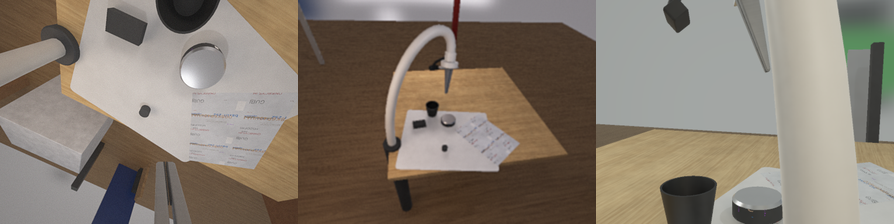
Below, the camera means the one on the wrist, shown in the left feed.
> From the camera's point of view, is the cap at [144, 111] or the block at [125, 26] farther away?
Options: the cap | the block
the cap
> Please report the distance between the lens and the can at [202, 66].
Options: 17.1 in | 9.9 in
9.9 in
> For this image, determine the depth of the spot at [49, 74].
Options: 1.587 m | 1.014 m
1.587 m
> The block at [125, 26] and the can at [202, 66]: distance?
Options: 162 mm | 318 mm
162 mm
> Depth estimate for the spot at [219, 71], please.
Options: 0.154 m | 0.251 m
0.251 m
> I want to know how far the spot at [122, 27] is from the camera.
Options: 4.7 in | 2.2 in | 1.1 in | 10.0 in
10.0 in
